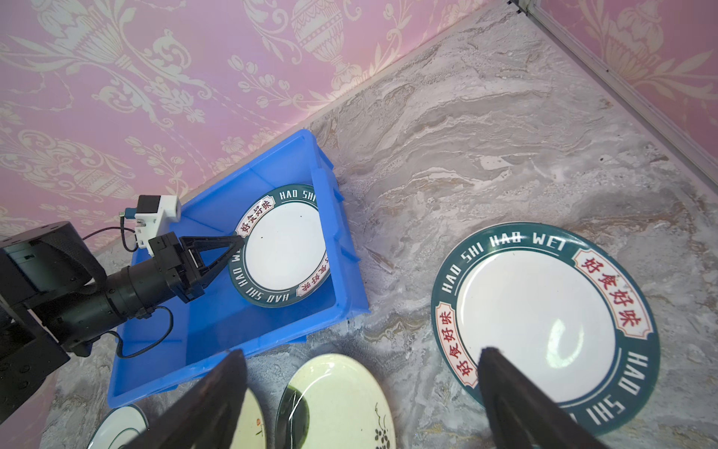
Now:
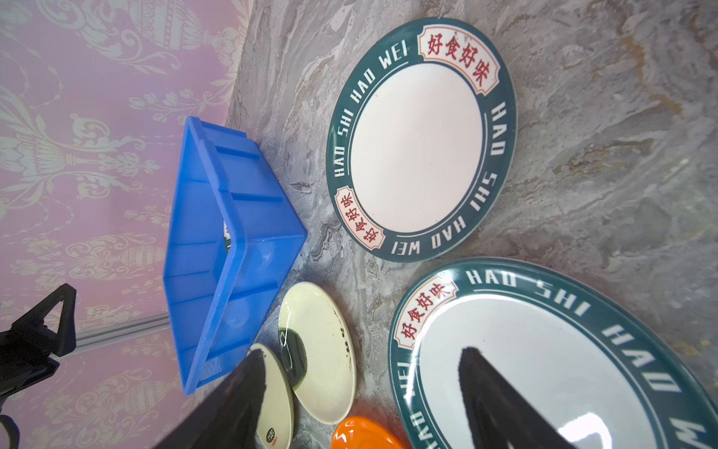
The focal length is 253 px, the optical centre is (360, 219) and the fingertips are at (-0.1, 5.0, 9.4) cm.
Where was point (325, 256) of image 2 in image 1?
[384, 345]
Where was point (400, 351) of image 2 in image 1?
out of view
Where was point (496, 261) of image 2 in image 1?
out of view
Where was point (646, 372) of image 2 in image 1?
out of view
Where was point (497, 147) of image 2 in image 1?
[629, 385]
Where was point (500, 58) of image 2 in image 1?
[654, 325]
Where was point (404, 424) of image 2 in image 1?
out of view
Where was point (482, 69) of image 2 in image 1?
[631, 317]
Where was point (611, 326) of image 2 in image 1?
out of view
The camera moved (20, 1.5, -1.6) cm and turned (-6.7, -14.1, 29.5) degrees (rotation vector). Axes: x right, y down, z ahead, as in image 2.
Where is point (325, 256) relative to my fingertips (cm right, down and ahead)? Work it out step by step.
Match in image 1: (384, 345)
Lens distortion: small
Corrected for the turn = (384, 345) rotated by (6.7, 14.1, -29.5) degrees = (500, 275)
Shift in x = 500 - 325 = 175 px
Pixels from centre = 500 - 360 = 140 px
Depth = (focal length · move right - pixels from centre · move ahead) / shift = (253 · 20 - 140 · (-1.6)) / 175 = (5060 - (-224)) / 175 = 5284 / 175 = 30.2 cm
Right of the camera ≈ -4.2 cm
Down from the camera ≈ 4.2 cm
Offset = (right, down, depth) - fingertips = (-4.2, 4.2, 30.2) - (-0.1, 5.0, 9.4) = (-4.1, -0.8, 20.8) cm
Would the fingertips close on that exact spot? no
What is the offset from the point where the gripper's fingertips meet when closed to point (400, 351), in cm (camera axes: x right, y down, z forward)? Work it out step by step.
Match in image 1: out of view, so can't triangulate
Estimated depth ≈ 21.8 cm
Right of the camera ≈ 3.4 cm
Down from the camera ≈ 10.8 cm
Offset = (right, down, depth) - fingertips = (3.4, 10.8, 21.8) - (-0.1, 5.0, 9.4) = (3.5, 5.8, 12.4) cm
Would the fingertips close on that exact spot? no
